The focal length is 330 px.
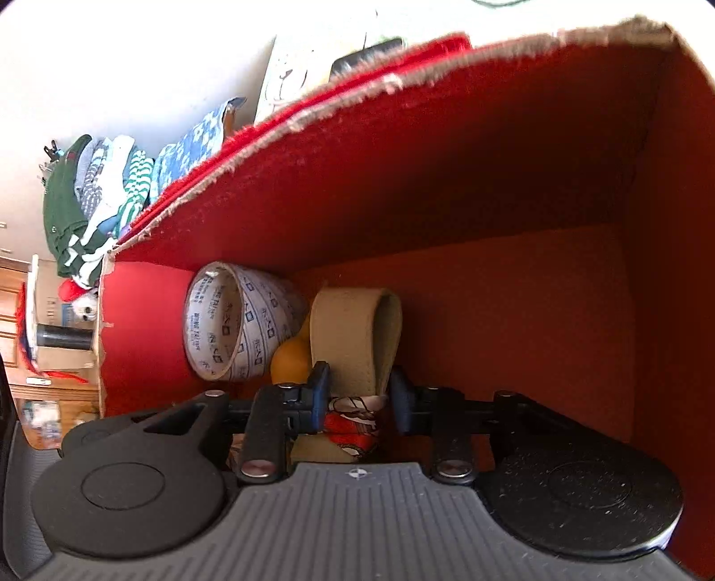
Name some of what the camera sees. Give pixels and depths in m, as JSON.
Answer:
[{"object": "strap", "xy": [353, 340], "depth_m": 0.136}]

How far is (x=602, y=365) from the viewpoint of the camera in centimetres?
13.2

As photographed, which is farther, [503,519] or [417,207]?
[417,207]

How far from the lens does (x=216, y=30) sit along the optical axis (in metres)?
0.353

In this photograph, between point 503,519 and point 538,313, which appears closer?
point 503,519

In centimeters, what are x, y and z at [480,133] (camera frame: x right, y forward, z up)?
(3.5, 8.4, 4.4)

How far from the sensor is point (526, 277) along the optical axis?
16.2cm

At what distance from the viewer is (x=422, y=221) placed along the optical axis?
0.504 ft

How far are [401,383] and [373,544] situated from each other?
0.076 m

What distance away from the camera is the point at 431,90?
0.069 meters

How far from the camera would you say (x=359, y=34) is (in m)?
0.268

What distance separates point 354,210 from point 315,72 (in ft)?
0.816

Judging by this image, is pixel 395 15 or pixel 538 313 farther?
pixel 395 15

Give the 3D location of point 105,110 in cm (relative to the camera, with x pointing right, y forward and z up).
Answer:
(-52.1, 45.8, 36.7)

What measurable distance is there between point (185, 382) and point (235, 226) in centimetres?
14.7

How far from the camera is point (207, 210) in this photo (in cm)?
13.2

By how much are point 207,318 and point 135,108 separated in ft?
1.837

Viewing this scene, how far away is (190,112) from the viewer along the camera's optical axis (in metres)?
0.536
